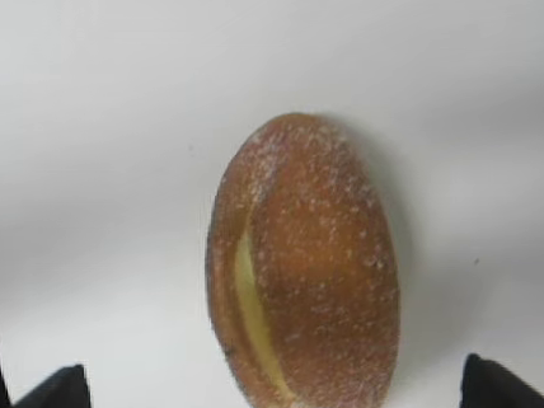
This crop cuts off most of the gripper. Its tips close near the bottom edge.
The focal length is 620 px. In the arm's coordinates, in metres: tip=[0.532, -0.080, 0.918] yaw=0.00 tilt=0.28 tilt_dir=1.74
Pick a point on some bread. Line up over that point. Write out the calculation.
Bread: pixel (300, 259)
Going straight down, the gripper lands at: (281, 320)
Error right in the image ≈ 0.006 m
Error up in the image ≈ 0.019 m
Image right, in the arm's axes = (cos(yaw), sin(yaw)) = (cos(0.00), sin(0.00)) = (1.000, 0.000)
Image up, in the arm's axes = (-sin(yaw), cos(yaw)) = (0.000, 1.000)
Move = error right × image right + error up × image up = 0.006 × (1.000, 0.000) + 0.019 × (0.000, 1.000) = (0.006, 0.019) m
Goal = tip + move = (0.532, -0.080) + (0.006, 0.019) = (0.538, -0.061) m
Length of the move = √(0.006² + 0.019²) = 0.01992 m
Lined up before the move (within 0.02 m)? 0.01992 < 0.02, so yes
